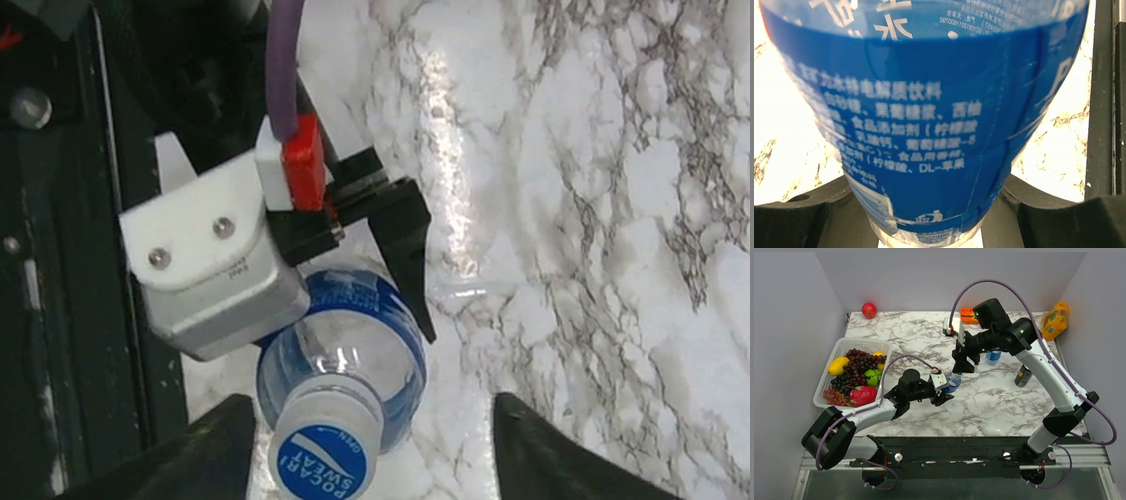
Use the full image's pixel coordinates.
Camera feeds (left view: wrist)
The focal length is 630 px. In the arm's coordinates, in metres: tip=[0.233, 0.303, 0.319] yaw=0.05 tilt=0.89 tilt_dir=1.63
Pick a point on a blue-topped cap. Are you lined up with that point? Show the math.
Blue-topped cap: pixel (323, 460)
Spot straight below the gripper: (379, 392)
Offset right in the image ≈ -0.014 m
Offset up in the image ≈ -0.016 m
Image right, in the arm's axes = (cos(yaw), sin(yaw)) = (cos(0.05), sin(0.05)) = (0.999, 0.050)
Image up, in the arm's axes = (-sin(yaw), cos(yaw)) = (-0.050, 0.999)
Move = offset right · image right + offset up · image up = -0.014 · (0.999, 0.050) + (-0.016) · (-0.050, 0.999) = (-0.013, -0.017) m
Target = tip + move = (0.233, 0.303) + (-0.013, -0.017) = (0.220, 0.286) m
Length of the move = √((-0.013)² + (-0.017)²) = 0.021 m
Lined up (within 0.02 m)? 0.021 ≥ 0.02, so no
